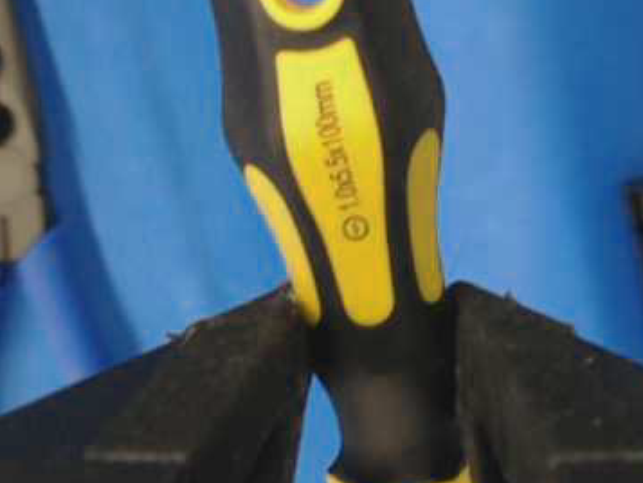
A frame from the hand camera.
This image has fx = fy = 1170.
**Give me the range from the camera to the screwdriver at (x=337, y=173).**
~12.5 cm.

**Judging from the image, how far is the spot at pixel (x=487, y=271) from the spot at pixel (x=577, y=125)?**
~3.9 cm.

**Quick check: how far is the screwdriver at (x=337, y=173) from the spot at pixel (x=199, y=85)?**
~14.7 cm.

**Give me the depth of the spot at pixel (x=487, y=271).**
~26.7 cm.

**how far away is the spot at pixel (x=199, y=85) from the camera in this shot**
~26.7 cm.

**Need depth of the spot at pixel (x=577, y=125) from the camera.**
~26.3 cm.

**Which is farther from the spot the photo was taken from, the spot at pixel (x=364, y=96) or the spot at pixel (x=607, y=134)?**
The spot at pixel (x=607, y=134).

